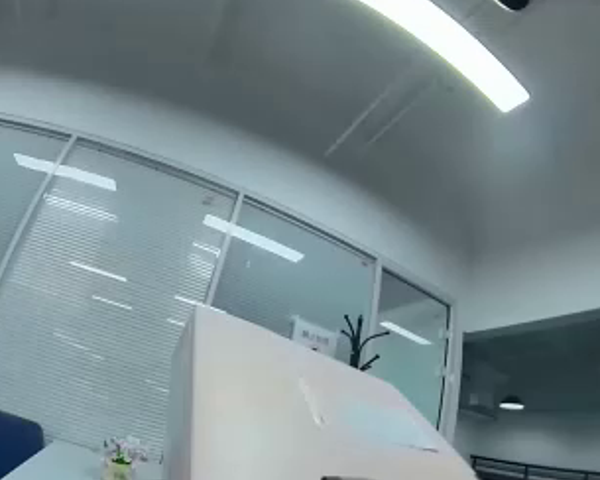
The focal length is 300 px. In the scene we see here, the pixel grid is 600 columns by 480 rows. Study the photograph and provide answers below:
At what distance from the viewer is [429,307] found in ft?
7.91

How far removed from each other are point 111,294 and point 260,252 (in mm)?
882

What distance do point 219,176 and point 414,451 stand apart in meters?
1.87

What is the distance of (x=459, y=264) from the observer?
2757mm

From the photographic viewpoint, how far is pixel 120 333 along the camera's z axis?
3.930 ft

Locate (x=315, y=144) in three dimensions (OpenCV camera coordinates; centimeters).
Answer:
(13.1, -74.9, 240.3)

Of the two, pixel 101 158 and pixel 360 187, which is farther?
pixel 360 187

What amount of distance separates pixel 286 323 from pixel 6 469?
1.55 meters

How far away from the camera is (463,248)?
2894 mm

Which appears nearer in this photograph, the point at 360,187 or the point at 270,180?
the point at 270,180

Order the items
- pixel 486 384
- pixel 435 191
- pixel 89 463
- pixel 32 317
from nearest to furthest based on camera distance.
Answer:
pixel 89 463 < pixel 32 317 < pixel 435 191 < pixel 486 384

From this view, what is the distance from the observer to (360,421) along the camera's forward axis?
144 mm

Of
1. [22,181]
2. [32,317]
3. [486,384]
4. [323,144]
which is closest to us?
[32,317]

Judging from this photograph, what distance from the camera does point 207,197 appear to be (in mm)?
1773

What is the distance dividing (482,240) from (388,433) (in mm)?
3085

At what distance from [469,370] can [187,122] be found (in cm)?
400.1

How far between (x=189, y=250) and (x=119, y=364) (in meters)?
0.72

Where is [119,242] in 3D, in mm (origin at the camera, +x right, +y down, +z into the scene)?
(-936, -28, 1392)

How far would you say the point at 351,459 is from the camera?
4.40 inches

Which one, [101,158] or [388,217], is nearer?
[101,158]

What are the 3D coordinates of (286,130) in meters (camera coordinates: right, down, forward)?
(-0.089, -0.838, 2.321)

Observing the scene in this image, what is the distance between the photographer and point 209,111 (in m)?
2.07

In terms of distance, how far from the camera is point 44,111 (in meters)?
1.49
